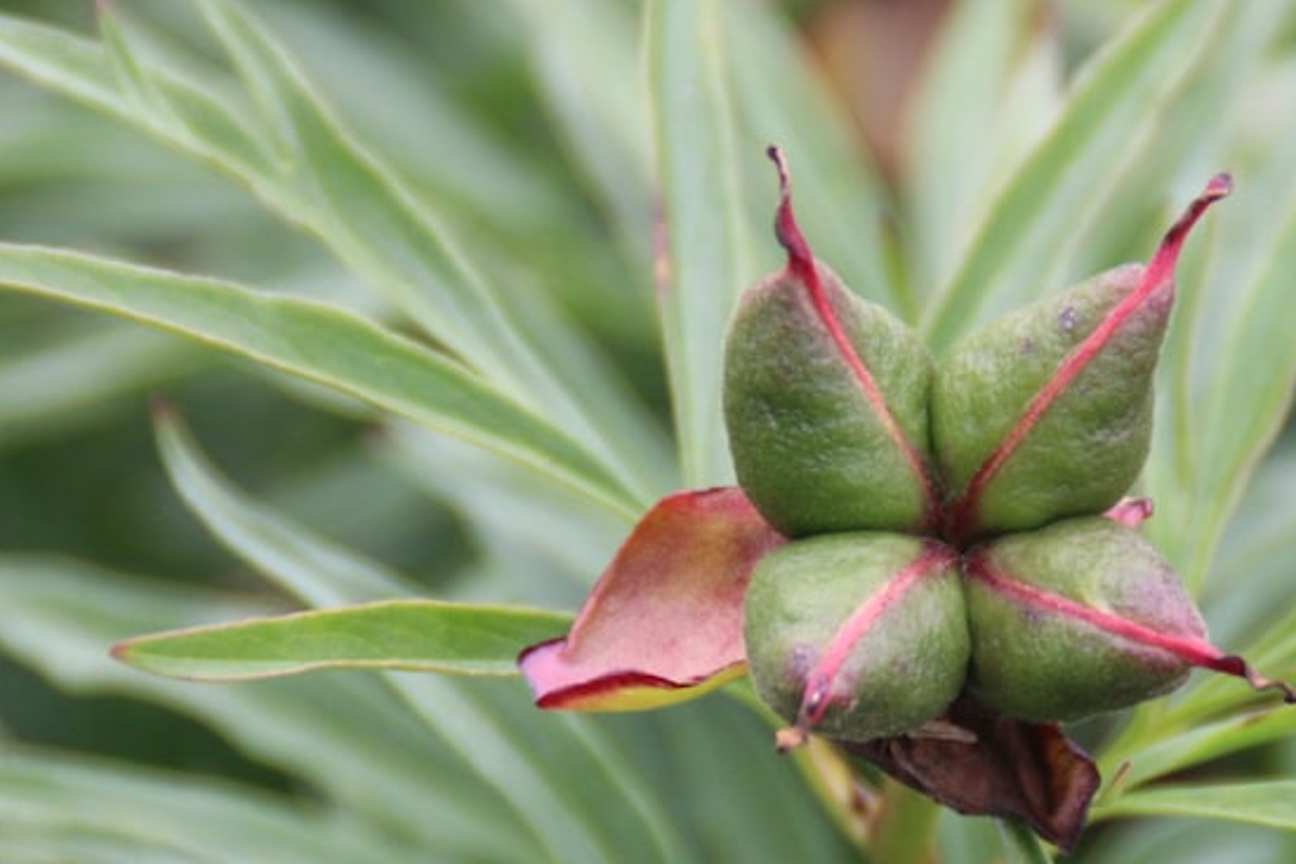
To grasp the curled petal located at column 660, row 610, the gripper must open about 1.4 cm.
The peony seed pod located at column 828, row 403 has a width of 1.7 cm.
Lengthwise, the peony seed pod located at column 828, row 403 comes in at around 3.1 cm.
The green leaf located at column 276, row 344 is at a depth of 31.4 cm.
